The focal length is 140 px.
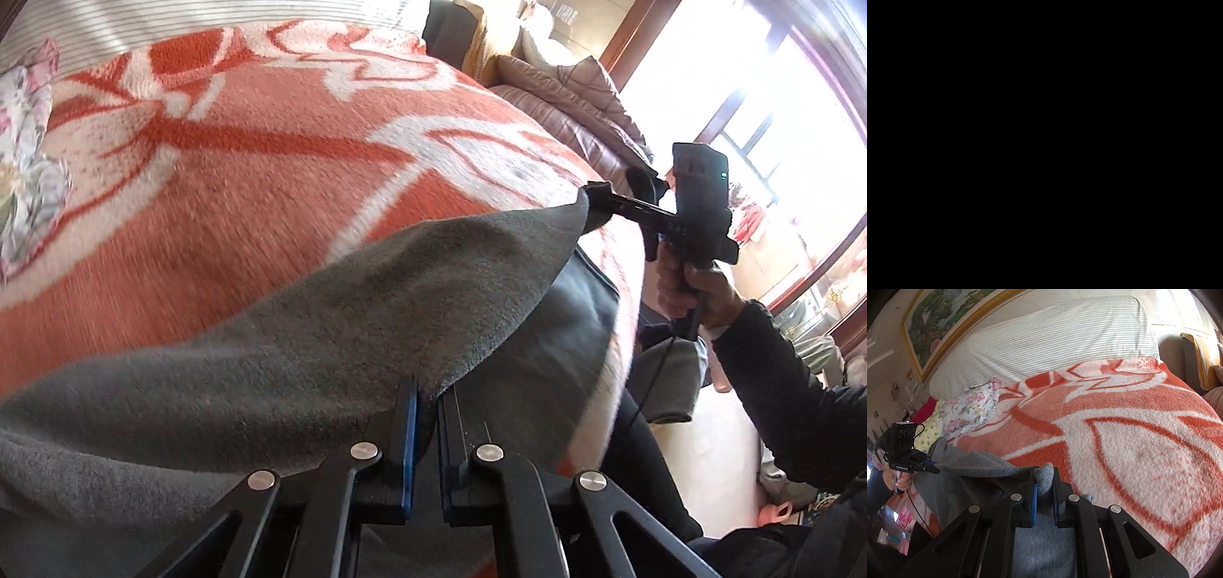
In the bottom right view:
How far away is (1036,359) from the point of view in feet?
1.759

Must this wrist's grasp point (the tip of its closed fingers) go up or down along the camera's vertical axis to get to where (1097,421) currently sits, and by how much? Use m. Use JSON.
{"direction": "up", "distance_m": 0.067}

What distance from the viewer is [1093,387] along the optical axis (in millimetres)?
393

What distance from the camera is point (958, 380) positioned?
2.144 ft

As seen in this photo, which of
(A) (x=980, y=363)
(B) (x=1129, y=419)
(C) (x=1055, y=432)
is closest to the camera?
(B) (x=1129, y=419)

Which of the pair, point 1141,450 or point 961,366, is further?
point 961,366

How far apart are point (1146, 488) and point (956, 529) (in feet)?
0.668

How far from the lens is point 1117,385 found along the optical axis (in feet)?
1.156

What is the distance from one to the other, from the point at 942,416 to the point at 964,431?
284mm

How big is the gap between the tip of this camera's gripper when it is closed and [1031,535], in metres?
0.091

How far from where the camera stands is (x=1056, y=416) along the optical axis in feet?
1.154

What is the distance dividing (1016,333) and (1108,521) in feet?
2.231

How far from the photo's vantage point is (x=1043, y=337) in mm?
476

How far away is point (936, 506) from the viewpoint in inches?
7.49

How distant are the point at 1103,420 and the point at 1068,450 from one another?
0.325 feet

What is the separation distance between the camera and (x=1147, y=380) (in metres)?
0.312

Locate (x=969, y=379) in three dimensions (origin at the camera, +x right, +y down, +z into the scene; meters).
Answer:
(-0.418, -0.319, 0.647)

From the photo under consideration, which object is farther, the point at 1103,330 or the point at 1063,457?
the point at 1103,330

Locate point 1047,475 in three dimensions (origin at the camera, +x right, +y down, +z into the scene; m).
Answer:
(0.002, 0.029, 0.096)

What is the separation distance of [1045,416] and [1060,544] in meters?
0.312

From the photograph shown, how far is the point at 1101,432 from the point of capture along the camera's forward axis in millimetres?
248

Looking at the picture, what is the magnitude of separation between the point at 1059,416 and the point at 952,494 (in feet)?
0.988

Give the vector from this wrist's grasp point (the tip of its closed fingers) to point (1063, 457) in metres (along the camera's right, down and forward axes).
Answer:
(0.036, 0.002, 0.119)

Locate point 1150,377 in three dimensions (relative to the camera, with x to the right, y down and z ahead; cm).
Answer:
(35.3, -19.3, 31.9)

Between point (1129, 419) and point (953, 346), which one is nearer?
point (1129, 419)

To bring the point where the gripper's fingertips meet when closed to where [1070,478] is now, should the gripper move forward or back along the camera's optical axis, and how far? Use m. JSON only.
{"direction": "forward", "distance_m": 0.076}

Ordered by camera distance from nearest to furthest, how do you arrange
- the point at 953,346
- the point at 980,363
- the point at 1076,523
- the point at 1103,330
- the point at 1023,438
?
the point at 1076,523, the point at 1023,438, the point at 1103,330, the point at 980,363, the point at 953,346
